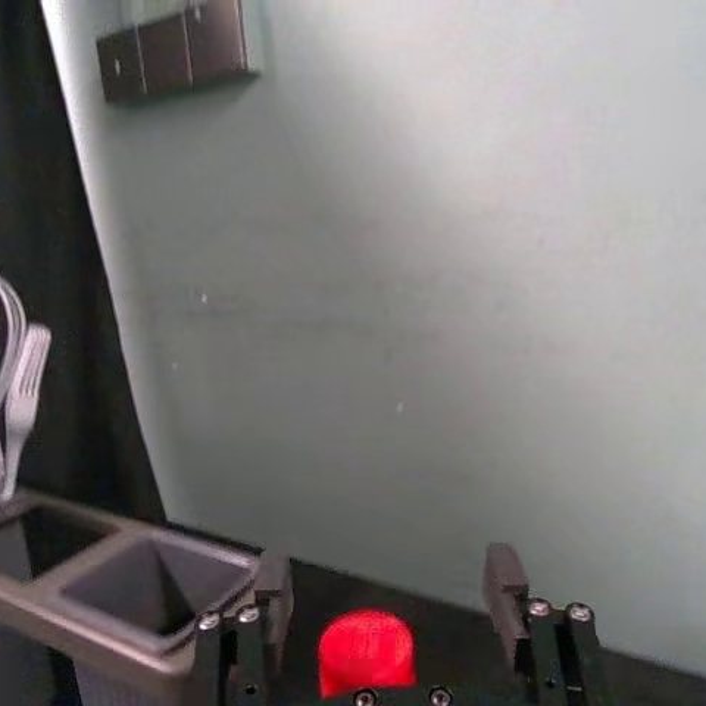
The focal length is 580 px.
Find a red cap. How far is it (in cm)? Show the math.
Position in the image: (366, 646)
Edges: (318, 657), (411, 643)
Apparent size = √((411 − 318)² + (657 − 643)²) = 94 px
True size ≈ 2.9 cm
Distance from the camera = focal length × true size ÷ apparent size = 580 × 2.9 ÷ 94 = 17.9 cm
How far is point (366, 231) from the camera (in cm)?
73.2
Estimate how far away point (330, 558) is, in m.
0.893
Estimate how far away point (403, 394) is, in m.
0.764
